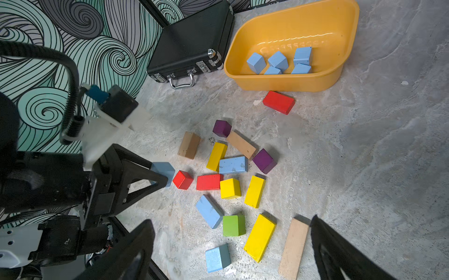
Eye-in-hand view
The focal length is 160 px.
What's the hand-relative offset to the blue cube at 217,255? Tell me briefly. 1.9 centimeters to the left, 19.6 centimeters down and 9.3 centimeters forward in the hand's frame.
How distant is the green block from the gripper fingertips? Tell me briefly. 19.7 centimeters from the fingertips.
